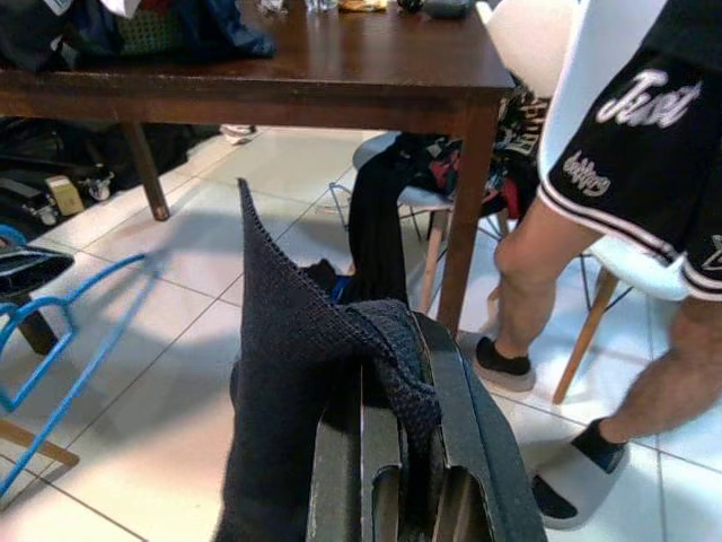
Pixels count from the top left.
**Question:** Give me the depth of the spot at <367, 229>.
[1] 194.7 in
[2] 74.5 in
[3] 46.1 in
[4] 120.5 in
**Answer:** 3

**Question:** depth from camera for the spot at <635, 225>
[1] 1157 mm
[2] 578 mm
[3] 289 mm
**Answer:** 2

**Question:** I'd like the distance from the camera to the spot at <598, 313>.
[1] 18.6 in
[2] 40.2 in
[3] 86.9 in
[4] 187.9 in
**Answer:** 2

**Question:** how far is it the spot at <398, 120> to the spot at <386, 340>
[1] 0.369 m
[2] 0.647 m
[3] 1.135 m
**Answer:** 2

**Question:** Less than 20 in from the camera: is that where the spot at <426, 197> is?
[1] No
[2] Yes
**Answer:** 1

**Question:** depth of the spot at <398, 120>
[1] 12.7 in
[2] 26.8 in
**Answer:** 2

